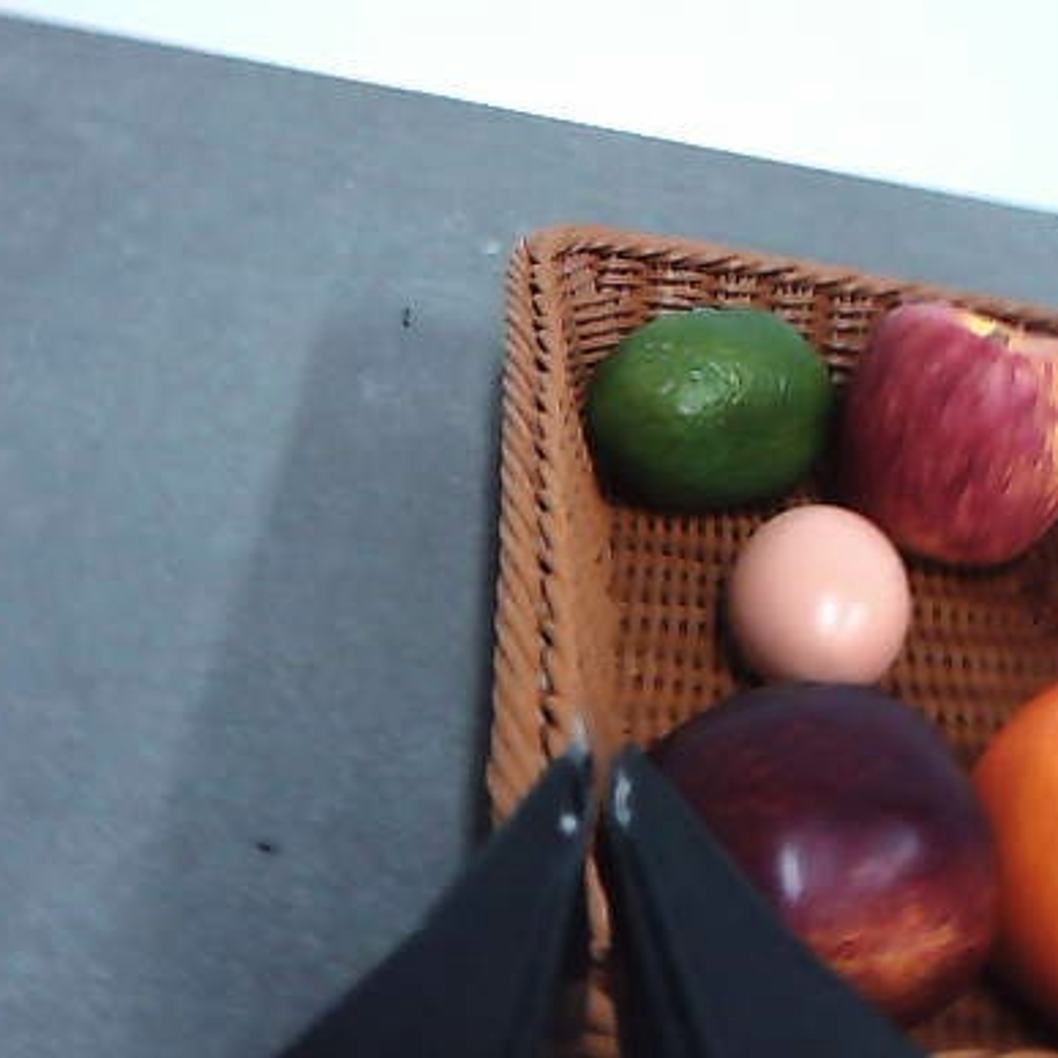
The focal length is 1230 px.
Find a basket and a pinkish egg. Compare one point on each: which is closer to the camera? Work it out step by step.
Basket: at (552, 549), depth ≈ 24.9 cm
Pinkish egg: at (819, 593), depth ≈ 28.7 cm
Compare the depths: 24.9 < 28.7
Answer: basket
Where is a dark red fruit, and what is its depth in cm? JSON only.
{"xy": [857, 835], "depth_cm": 19.6}
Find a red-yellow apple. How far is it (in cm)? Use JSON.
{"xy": [974, 429], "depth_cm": 33.5}
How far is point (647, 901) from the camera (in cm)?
9.5
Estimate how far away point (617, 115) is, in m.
0.714
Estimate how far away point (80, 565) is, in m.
0.313
